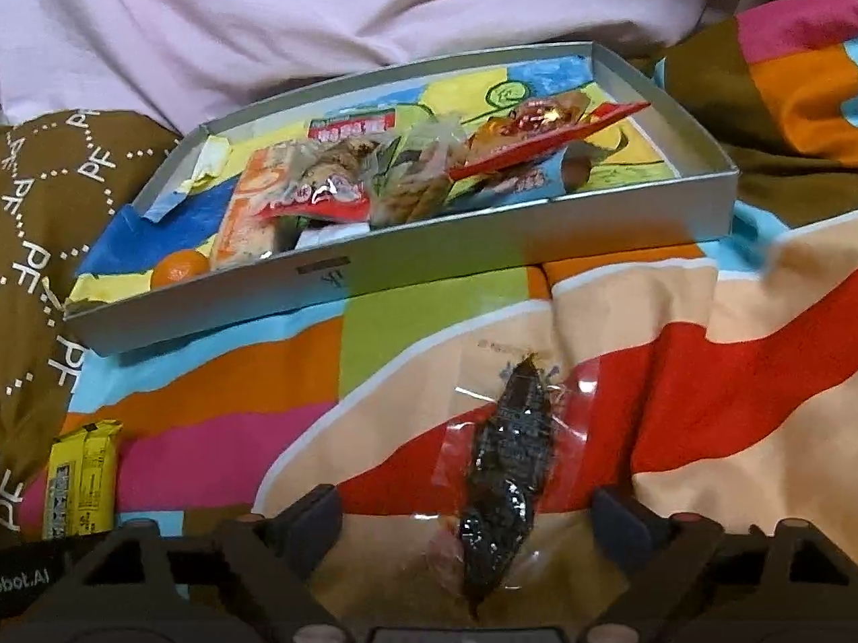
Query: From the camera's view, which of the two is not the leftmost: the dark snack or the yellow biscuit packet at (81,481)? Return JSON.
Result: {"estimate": "the dark snack"}
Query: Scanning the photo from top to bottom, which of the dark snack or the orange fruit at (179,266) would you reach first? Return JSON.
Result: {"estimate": "the orange fruit"}
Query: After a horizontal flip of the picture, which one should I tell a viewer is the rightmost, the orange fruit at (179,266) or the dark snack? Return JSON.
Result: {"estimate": "the orange fruit"}
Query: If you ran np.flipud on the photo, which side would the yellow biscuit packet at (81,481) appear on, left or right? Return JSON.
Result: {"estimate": "left"}
